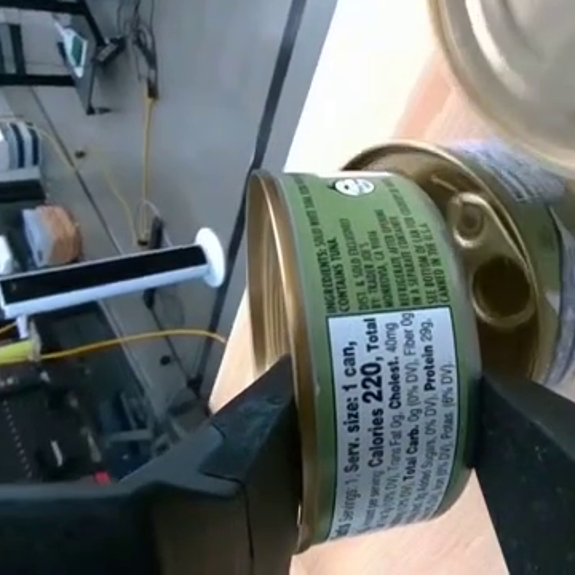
Input: how far from the green-labelled can at column 355, row 273 are the gripper tips right now
Output: 1.2 in
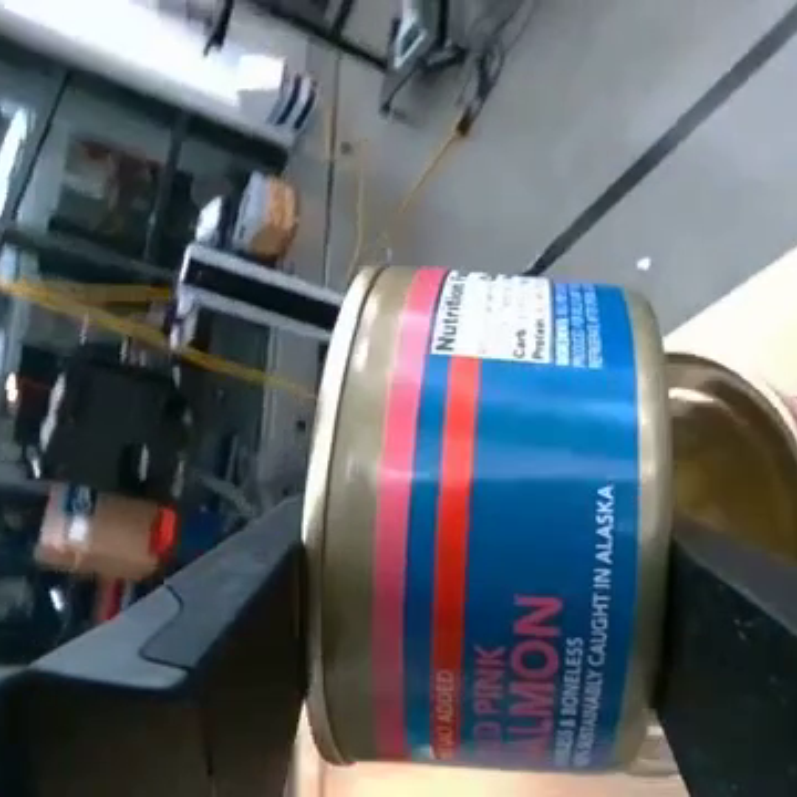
Input: how far from the gold-lidded can at column 490, row 479 are the gripper tips right now
Output: 1.0 in
